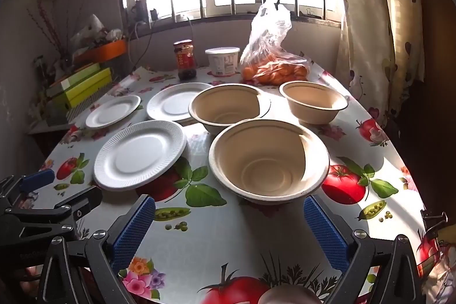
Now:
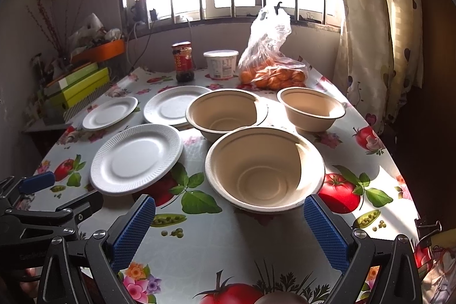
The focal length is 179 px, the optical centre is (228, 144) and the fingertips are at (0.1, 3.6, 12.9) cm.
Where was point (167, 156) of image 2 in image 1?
[171, 151]
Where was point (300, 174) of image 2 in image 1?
[304, 165]
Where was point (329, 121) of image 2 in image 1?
[332, 112]
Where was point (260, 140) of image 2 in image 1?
[264, 132]
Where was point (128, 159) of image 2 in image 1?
[132, 156]
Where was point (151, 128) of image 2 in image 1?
[155, 124]
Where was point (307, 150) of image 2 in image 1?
[311, 141]
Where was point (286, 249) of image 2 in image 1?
[292, 241]
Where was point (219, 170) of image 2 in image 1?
[223, 163]
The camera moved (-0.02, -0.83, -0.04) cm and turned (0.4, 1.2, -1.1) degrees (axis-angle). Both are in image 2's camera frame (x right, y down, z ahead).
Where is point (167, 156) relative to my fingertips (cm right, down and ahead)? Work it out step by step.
Match in image 1: (171, 151)
Lens distortion: small
Without the rotation = (171, 151) rotated by (-0.4, -1.2, 1.1) degrees = (167, 151)
Disparity in y = 151 - 156 = -5 px, too small to triangulate
Estimated depth ~ 26.4 cm
Right of the camera ~ -9.4 cm
Down from the camera ~ 1.9 cm
From the fingertips = (right, down, depth) - fingertips = (-9.4, 1.9, 26.4) - (0.1, 3.6, 12.9) = (-9.5, -1.7, 13.5) cm
Between the fingers? no
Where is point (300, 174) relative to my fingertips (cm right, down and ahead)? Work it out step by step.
Match in image 1: (304, 165)
Lens distortion: small
Without the rotation = (304, 165) rotated by (-0.4, -1.2, 1.1) degrees = (299, 167)
Disparity in y = 167 - 174 = -7 px, too small to triangulate
Estimated depth ~ 21.1 cm
Right of the camera ~ 9.1 cm
Down from the camera ~ 3.9 cm
From the fingertips = (right, down, depth) - fingertips = (9.1, 3.9, 21.1) - (0.1, 3.6, 12.9) = (9.0, 0.3, 8.2) cm
Between the fingers? no
